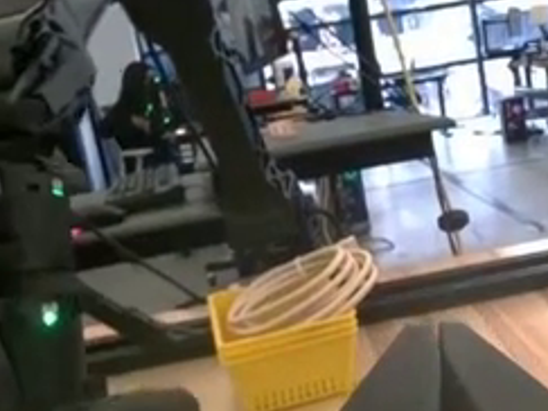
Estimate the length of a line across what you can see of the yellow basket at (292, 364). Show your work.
True span ≈ 11.2 cm
Opposite edges: (219, 356), (357, 331)
Span in pixels = √((357 - 219)² + (356 - 331)²) = 140 px
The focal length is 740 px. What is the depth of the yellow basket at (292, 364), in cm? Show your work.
Distance from the camera = focal length × true span / span in pixels = 740 × 11.2 / 140 = 59.2 cm
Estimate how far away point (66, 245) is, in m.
0.342
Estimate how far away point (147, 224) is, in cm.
121.0
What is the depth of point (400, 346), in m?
0.097
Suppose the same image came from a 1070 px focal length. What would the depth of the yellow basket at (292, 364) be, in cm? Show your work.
Distance from the camera = focal length × true span / span in pixels = 1070 × 11.2 / 140 = 85.6 cm
